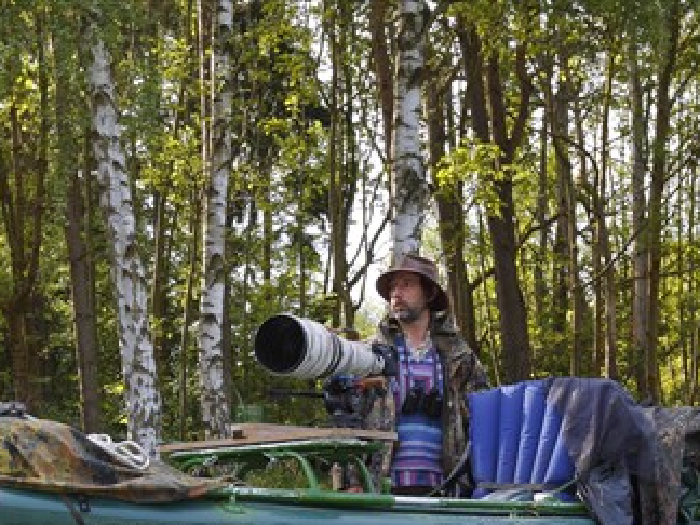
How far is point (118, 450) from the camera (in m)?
6.58
